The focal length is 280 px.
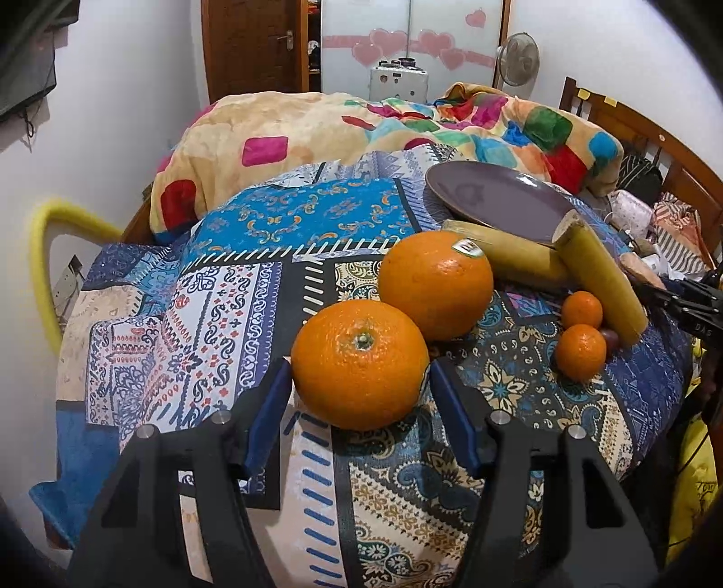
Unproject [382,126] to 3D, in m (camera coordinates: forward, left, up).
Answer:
(0.498, -0.042, 0.338)

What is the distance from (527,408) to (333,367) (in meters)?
0.113

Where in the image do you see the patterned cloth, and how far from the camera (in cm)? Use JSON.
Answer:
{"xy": [217, 316], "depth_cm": 17.0}

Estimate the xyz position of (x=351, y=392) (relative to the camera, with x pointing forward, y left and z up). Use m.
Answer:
(0.099, 0.004, -0.037)

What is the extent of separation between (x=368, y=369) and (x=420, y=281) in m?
0.055

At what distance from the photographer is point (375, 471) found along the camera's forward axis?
0.358 feet

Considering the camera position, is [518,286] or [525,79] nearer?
[518,286]

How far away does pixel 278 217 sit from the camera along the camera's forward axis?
0.252m

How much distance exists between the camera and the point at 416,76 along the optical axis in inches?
50.81

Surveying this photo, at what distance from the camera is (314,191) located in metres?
0.278

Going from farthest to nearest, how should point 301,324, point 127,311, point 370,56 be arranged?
point 370,56
point 127,311
point 301,324

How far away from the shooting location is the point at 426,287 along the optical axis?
5.21 inches

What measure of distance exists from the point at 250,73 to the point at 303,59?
0.796 m

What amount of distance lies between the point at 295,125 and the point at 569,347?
623mm

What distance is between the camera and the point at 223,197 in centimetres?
47.4

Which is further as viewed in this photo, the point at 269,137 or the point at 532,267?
the point at 269,137

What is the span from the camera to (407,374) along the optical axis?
0.103 metres

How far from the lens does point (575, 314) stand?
0.492 feet
